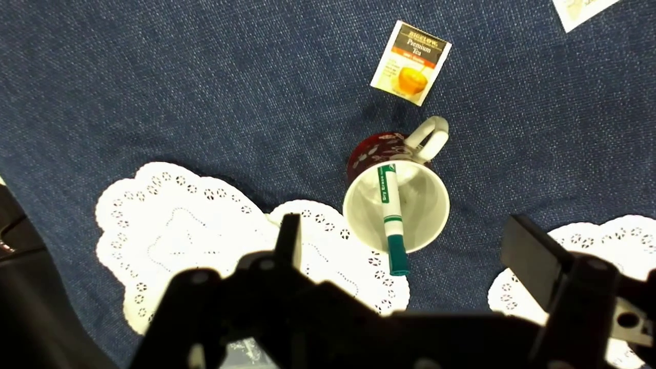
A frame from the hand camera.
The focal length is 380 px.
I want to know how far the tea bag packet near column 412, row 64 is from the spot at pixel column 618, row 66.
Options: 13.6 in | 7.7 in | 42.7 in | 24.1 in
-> 7.7 in
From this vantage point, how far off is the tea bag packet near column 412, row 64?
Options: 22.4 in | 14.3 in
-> 14.3 in
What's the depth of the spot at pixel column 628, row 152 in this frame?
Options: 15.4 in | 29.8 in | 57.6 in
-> 15.4 in
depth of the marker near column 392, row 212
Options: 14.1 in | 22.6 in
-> 14.1 in
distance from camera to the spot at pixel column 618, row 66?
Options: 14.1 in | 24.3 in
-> 14.1 in
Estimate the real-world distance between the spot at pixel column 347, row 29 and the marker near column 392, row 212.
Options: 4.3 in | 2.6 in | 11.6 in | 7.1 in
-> 7.1 in
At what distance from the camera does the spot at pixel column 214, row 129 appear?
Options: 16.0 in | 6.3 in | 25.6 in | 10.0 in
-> 16.0 in
